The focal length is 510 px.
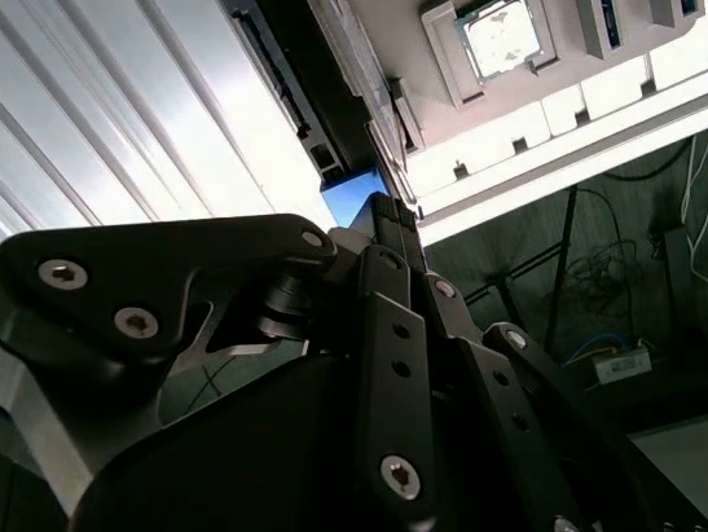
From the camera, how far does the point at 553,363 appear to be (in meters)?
0.118

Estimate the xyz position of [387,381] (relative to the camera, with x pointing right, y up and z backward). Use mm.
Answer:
(5, -18, -81)

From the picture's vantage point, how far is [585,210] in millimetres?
1263

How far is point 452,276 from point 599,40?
111.4 centimetres

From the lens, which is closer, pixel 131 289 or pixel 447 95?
pixel 131 289

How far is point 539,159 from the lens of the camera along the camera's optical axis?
329mm

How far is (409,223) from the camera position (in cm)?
15.5

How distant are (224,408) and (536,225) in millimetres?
1300

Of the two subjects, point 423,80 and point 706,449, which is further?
point 706,449

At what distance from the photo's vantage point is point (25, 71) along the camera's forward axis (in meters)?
0.300

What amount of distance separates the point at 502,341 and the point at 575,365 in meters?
1.572

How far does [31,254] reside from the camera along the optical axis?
0.239 ft

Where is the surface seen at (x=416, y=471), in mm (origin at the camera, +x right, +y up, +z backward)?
(8, -27, -68)

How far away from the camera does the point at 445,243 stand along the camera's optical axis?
51.47 inches

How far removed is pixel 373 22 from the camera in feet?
0.913

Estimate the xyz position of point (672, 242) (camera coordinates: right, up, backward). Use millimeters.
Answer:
(811, 59, -1295)

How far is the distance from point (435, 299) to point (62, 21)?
28.7 centimetres

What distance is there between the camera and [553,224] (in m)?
1.275

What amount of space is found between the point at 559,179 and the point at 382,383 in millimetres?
295

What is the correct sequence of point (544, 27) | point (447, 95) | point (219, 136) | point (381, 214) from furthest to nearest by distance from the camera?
point (219, 136), point (447, 95), point (544, 27), point (381, 214)

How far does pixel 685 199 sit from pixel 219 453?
1.468 m

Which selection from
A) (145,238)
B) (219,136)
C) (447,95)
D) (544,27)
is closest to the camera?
(145,238)

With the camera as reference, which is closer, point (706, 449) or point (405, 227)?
point (405, 227)
